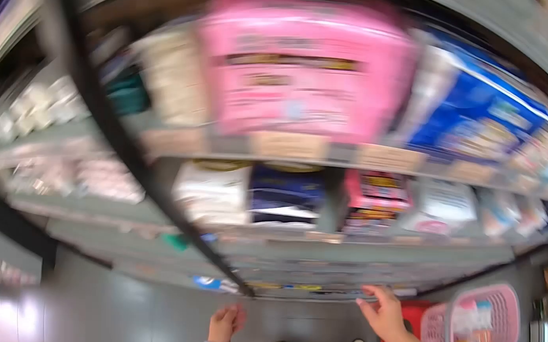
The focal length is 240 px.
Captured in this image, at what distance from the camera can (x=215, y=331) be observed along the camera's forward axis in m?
0.40

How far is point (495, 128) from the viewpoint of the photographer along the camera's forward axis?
123 millimetres

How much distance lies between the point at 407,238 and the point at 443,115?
0.27 meters

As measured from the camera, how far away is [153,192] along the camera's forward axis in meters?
0.29

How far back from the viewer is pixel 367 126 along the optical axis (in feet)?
0.56

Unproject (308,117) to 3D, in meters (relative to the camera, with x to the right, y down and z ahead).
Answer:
(0.024, -0.039, 0.172)

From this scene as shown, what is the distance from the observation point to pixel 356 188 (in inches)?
11.07

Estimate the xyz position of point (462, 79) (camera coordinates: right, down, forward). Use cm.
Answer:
(11.1, -6.2, 10.8)

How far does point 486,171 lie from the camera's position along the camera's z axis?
17.8 centimetres

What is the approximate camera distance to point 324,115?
0.17m

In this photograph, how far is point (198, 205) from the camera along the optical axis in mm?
317

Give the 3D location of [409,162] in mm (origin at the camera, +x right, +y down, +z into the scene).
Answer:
(116, -10, 187)

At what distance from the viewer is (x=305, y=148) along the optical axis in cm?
19.6

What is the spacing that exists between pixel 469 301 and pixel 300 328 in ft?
3.58

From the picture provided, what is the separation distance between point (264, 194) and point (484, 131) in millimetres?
242

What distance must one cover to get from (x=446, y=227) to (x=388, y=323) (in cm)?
20.1
